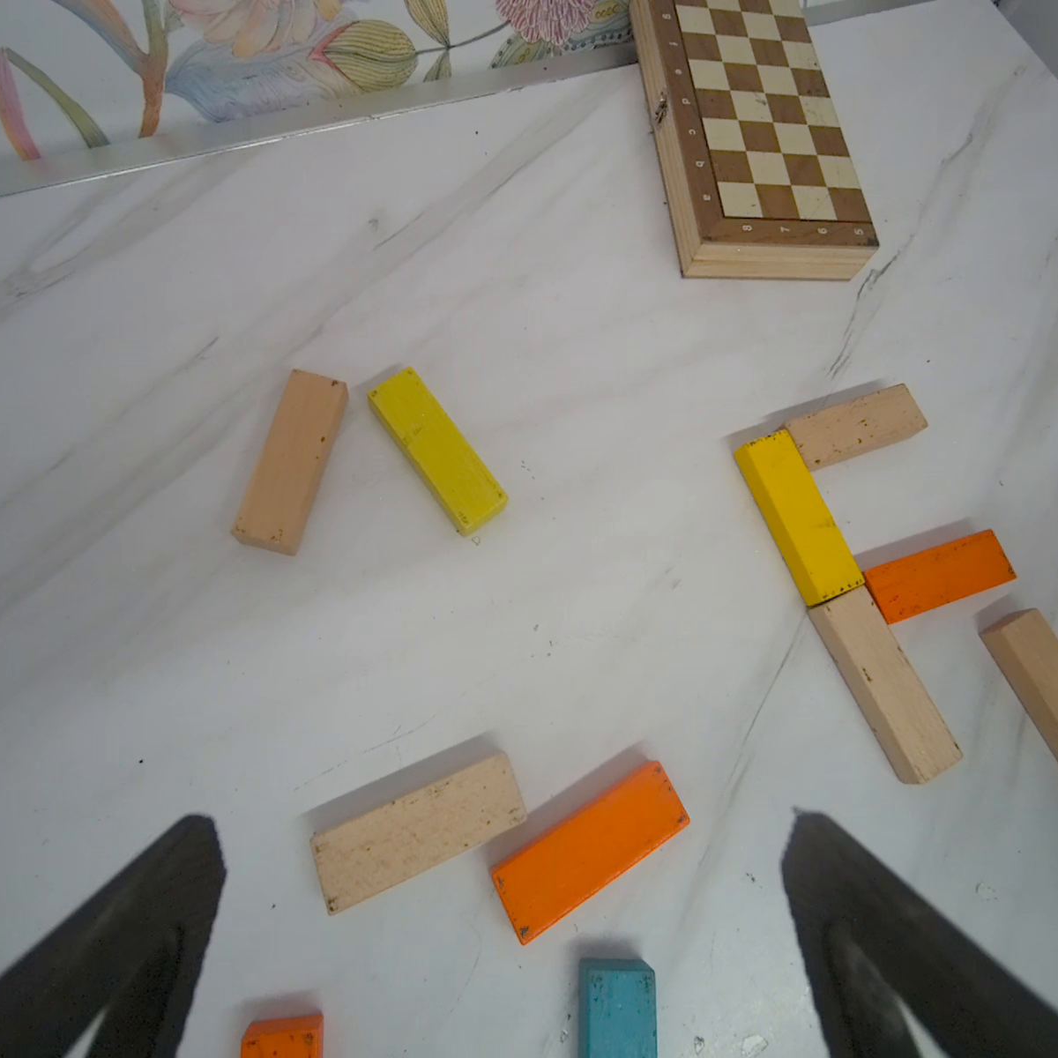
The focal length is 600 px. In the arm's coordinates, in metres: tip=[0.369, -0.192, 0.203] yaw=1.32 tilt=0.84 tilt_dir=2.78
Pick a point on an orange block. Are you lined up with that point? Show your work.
Orange block: pixel (563, 868)
Spot straight below the gripper: (457, 793)
Error right in the image ~ 0.046 m
Error up in the image ~ -0.028 m
Image right, in the arm's axes = (cos(yaw), sin(yaw)) = (cos(1.32), sin(1.32)) = (0.248, 0.969)
Image up, in the arm's axes = (-sin(yaw), cos(yaw)) = (-0.969, 0.248)
Move = error right * image right + error up * image up = 0.046 * (0.248, 0.969) + (-0.028) * (-0.969, 0.248) = (0.039, 0.038) m
Goal = tip + move = (0.369, -0.192) + (0.039, 0.038) = (0.408, -0.154) m
Length of the move = sqrt(0.039**2 + 0.038**2) = 0.054 m
Lined up (within 0.02 m)? 0.054 >= 0.02, so no
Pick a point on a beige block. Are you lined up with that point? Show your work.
Beige block: pixel (440, 821)
Spot straight below the gripper: (457, 793)
Error right in the image ~ -0.007 m
Error up in the image ~ -0.010 m
Image right, in the arm's axes = (cos(yaw), sin(yaw)) = (cos(1.32), sin(1.32)) = (0.248, 0.969)
Image up, in the arm's axes = (-sin(yaw), cos(yaw)) = (-0.969, 0.248)
Move = error right * image right + error up * image up = -0.007 * (0.248, 0.969) + (-0.010) * (-0.969, 0.248) = (0.008, -0.009) m
Goal = tip + move = (0.369, -0.192) + (0.008, -0.009) = (0.377, -0.201) m
Length of the move = sqrt(0.008**2 + (-0.009)**2) = 0.012 m
Lined up (within 0.02 m)? 0.012 < 0.02, so yes
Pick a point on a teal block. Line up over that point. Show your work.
Teal block: pixel (616, 982)
Spot straight below the gripper: (457, 793)
Error right in the image ~ 0.067 m
Error up in the image ~ -0.068 m
Image right, in the arm's axes = (cos(yaw), sin(yaw)) = (cos(1.32), sin(1.32)) = (0.248, 0.969)
Image up, in the arm's axes = (-sin(yaw), cos(yaw)) = (-0.969, 0.248)
Move = error right * image right + error up * image up = 0.067 * (0.248, 0.969) + (-0.068) * (-0.969, 0.248) = (0.083, 0.048) m
Goal = tip + move = (0.369, -0.192) + (0.083, 0.048) = (0.452, -0.144) m
Length of the move = sqrt(0.083**2 + 0.048**2) = 0.096 m
Lined up to begin with (within 0.02 m)? 0.096 >= 0.02, so no
